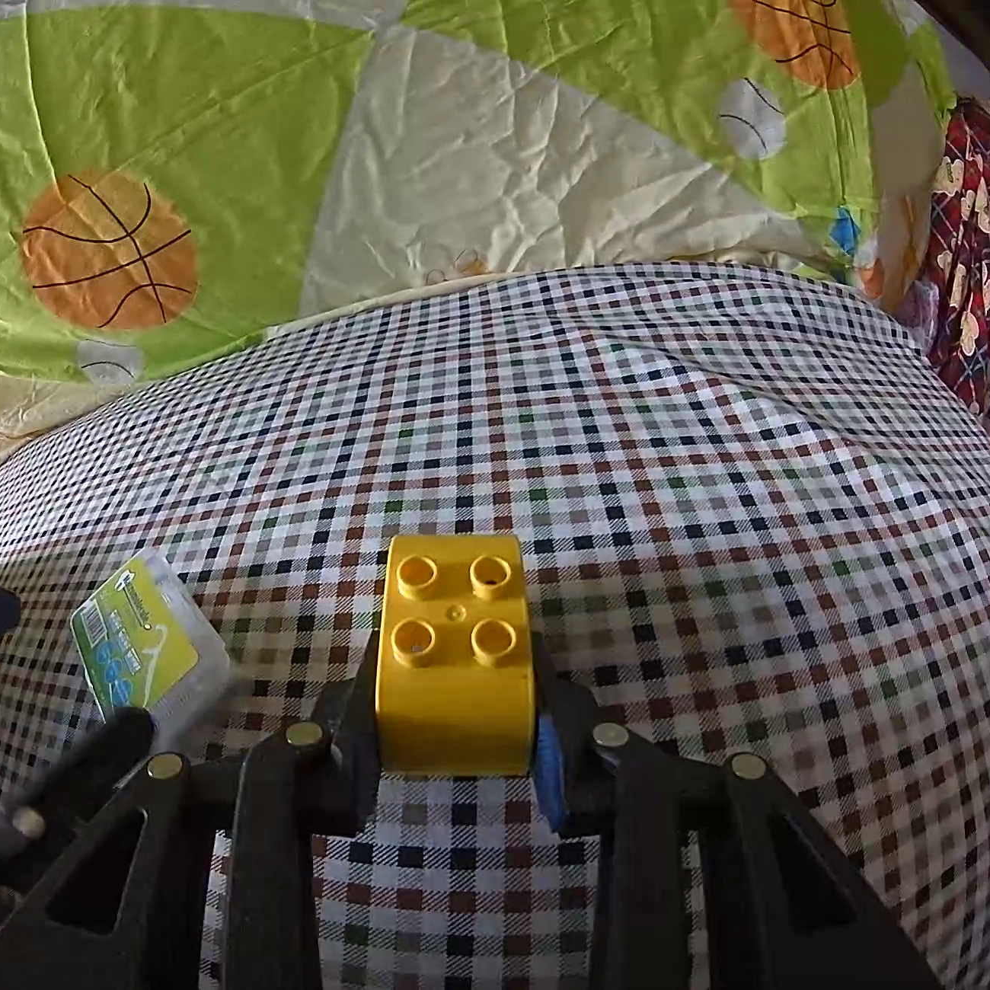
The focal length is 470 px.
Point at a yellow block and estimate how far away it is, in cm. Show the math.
Position in the image: (453, 678)
Edge pixels: (378, 655), (531, 655)
Span in the image = 531 − 378 = 153 px
Real span ≈ 3.1 cm
Distance from the camera = focal length × real span ÷ span in the image = 470 × 3.1 ÷ 153 = 9.5 cm
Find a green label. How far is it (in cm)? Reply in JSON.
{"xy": [135, 651], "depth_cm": 12.5}
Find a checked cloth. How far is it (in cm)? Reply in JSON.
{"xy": [783, 551], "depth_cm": 13.6}
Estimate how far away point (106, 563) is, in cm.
19.7
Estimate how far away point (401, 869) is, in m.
0.096
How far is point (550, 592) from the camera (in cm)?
14.5
